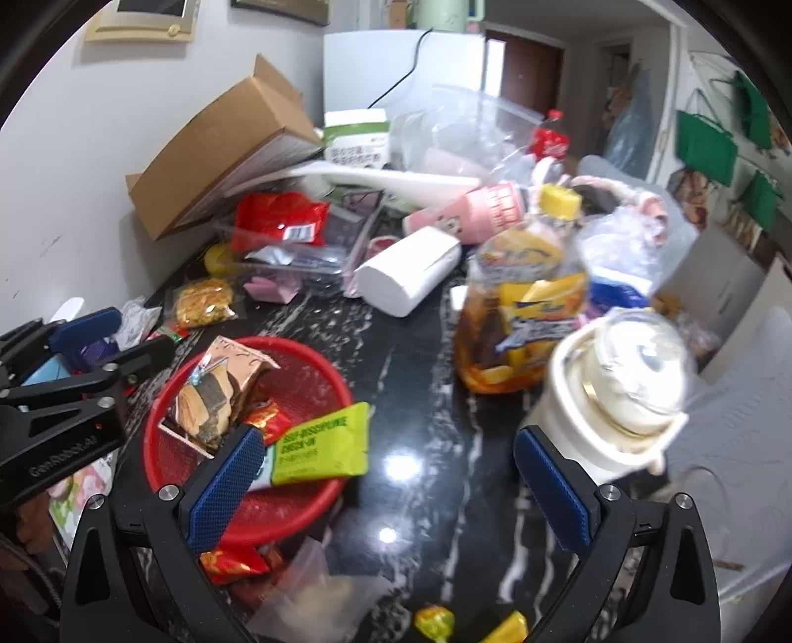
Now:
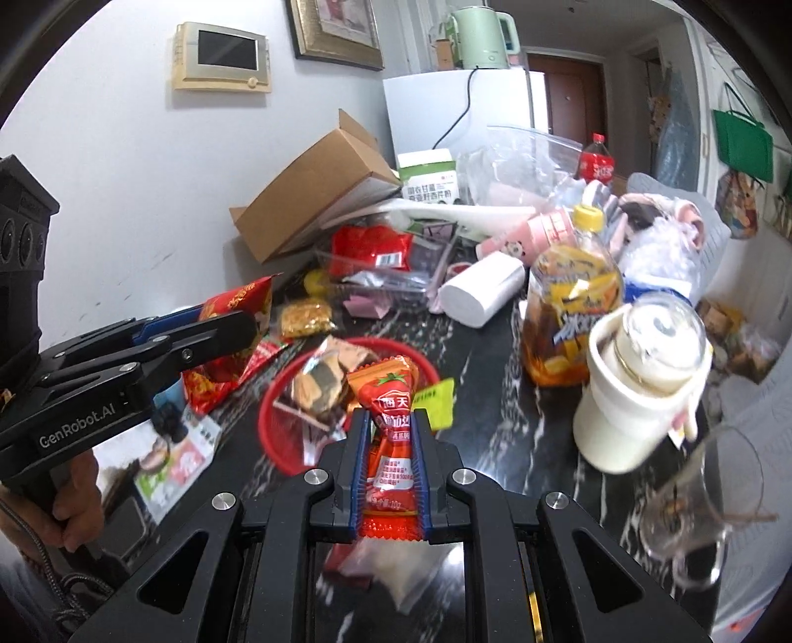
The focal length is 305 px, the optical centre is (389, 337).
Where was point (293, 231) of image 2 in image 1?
[189, 201]
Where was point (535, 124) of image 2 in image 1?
[484, 94]
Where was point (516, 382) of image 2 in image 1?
[446, 389]
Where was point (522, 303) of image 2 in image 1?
[456, 290]
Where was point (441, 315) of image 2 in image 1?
[358, 300]
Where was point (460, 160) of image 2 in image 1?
[395, 122]
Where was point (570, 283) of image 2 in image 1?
[525, 283]
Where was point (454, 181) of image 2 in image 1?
[386, 144]
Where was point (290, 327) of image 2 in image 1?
[185, 316]
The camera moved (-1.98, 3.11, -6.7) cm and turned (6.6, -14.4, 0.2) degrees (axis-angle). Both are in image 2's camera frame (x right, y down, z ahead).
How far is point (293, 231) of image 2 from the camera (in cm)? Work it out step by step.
Match in image 1: (189, 201)
Lens distortion: too large to triangulate
Depth by eye ~ 41.8 cm
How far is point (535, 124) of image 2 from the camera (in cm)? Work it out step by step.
Match in image 1: (484, 94)
Lens distortion: too large to triangulate
Depth by eye ~ 67.1 cm
